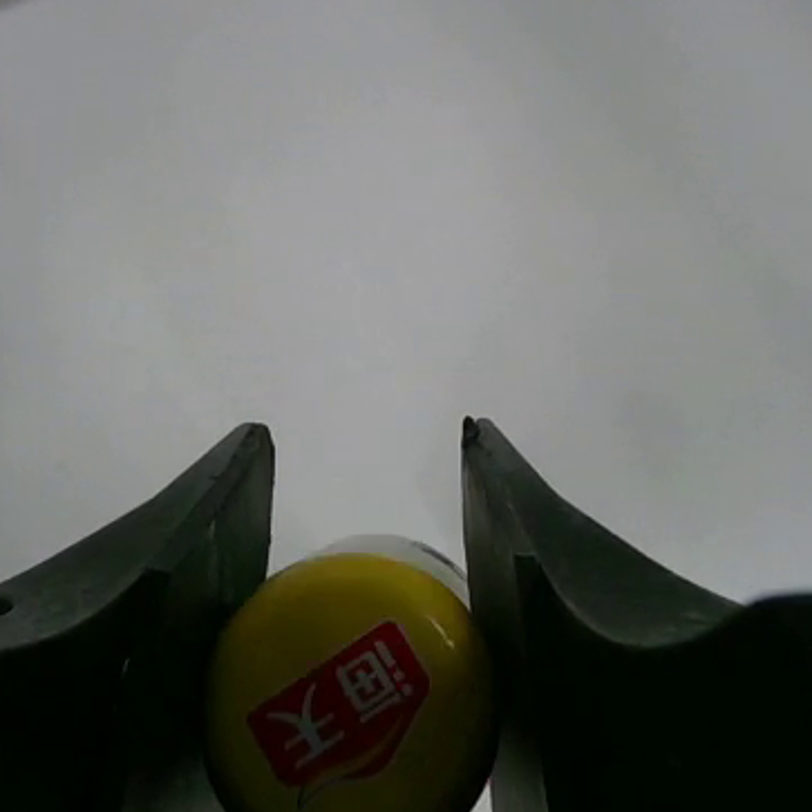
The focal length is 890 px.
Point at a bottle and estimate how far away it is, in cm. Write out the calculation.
Position in the image: (347, 694)
Edges: (206, 696), (488, 696)
Apparent size = 488 − 206 = 282 px
True size ≈ 2.8 cm
Distance from the camera = focal length × true size / apparent size = 890 × 2.8 / 282 = 8.8 cm
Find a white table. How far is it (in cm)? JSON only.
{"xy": [576, 139], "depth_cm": 49.7}
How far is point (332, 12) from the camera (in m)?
0.554
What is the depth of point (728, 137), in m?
0.489
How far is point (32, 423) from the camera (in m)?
0.454
